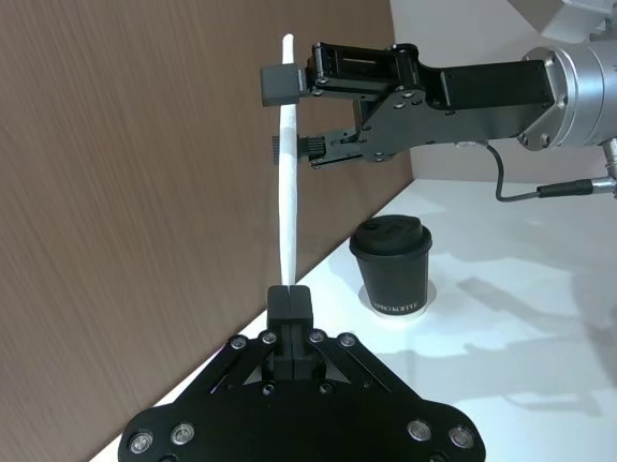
i wonder if the cup at (395, 270) is wider than 1 inch
Answer in JSON.
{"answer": true}

Distance of the cup at (395, 270) from the lens, in inches? Answer in JSON.
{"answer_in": 17.6}

how long is the thing, the cup at (395, 270)
Give it in inches. Answer in JSON.
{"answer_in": 4.5}

